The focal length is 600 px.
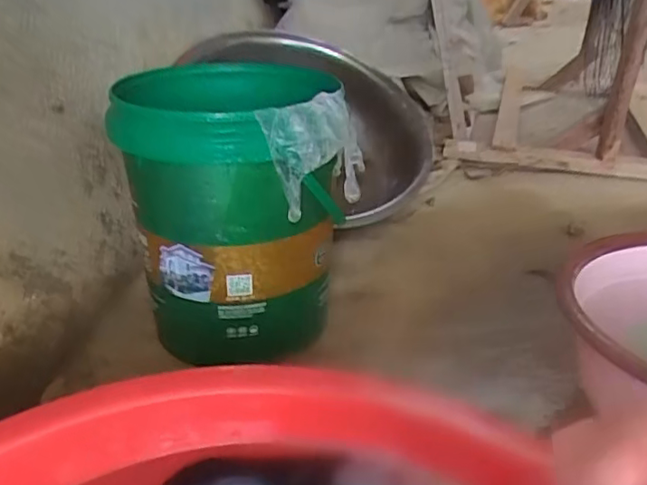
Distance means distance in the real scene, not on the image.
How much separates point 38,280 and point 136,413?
0.320 meters

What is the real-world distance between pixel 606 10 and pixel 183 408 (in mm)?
1922

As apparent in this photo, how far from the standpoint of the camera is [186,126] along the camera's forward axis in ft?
2.076

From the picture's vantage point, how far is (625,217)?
137.3 cm

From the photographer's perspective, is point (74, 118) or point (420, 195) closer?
point (74, 118)

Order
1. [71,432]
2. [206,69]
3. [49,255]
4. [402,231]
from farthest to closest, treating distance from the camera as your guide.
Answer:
[402,231] → [206,69] → [49,255] → [71,432]

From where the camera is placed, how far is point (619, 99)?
149.6 centimetres

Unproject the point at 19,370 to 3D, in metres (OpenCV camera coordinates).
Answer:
(-0.371, 0.156, 0.729)

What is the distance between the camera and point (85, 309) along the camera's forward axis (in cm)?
86.7

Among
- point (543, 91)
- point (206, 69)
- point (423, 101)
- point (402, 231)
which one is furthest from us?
point (543, 91)

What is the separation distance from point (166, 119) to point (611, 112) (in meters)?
1.305

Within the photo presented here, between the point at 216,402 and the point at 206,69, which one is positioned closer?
the point at 216,402

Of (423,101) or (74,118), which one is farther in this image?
(423,101)

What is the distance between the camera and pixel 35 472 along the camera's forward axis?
0.502 metres

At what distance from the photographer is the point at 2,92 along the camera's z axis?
0.690 m

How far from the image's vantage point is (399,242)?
3.948 ft

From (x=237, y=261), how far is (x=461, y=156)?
103.4cm

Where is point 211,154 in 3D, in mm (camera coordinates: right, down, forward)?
(-122, -96, 648)

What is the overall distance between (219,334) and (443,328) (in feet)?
1.146

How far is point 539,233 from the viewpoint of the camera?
1.335 m

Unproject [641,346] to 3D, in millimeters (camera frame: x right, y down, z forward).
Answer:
(380, 124, 715)

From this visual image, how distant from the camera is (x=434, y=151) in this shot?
5.354 feet

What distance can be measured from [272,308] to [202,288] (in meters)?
0.097
